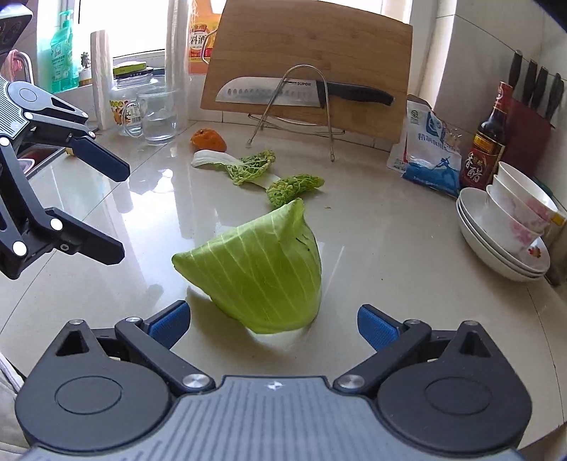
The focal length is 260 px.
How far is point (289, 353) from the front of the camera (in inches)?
6.97

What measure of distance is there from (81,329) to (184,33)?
20.19 inches

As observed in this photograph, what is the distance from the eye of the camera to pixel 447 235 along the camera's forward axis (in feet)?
0.993

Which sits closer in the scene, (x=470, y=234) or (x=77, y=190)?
(x=470, y=234)

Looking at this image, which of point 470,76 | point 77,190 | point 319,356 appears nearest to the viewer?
point 319,356

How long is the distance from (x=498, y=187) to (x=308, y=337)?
299 millimetres

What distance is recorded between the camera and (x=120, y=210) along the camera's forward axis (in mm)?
276

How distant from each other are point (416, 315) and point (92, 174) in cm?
46.5

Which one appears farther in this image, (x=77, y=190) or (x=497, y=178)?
(x=77, y=190)

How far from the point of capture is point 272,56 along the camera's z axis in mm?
371

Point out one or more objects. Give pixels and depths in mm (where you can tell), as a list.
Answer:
- glass (157, 117)
- knife rack (327, 97): 372 mm
- cabbage leaf (258, 273): 153 mm
- stacked bowls (510, 227)

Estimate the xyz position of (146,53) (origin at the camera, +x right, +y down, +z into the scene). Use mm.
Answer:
(-351, -522, 524)

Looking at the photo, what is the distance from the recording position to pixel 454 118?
41.9 centimetres

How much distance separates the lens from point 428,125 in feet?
1.287

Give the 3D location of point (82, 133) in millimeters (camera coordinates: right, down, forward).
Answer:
(-144, -82, 147)

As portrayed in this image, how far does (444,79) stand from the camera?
1.223 feet

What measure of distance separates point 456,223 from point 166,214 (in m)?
0.400

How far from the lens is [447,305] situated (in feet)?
0.711
